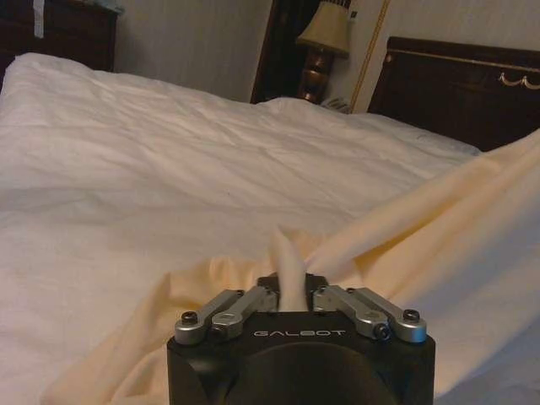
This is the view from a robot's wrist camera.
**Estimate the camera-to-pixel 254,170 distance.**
Approximately 63.2 cm.

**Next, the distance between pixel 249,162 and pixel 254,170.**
3.2 cm or so.

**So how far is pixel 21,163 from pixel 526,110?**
~210.4 cm

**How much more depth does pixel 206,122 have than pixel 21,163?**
48.3 cm more distance.

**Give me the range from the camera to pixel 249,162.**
I'd estimate 65.6 cm.

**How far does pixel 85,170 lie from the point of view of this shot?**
Somewhere near 44.9 cm.

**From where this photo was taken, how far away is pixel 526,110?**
Looks like 168.6 cm.

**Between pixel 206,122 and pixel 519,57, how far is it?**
About 174.1 cm apart.

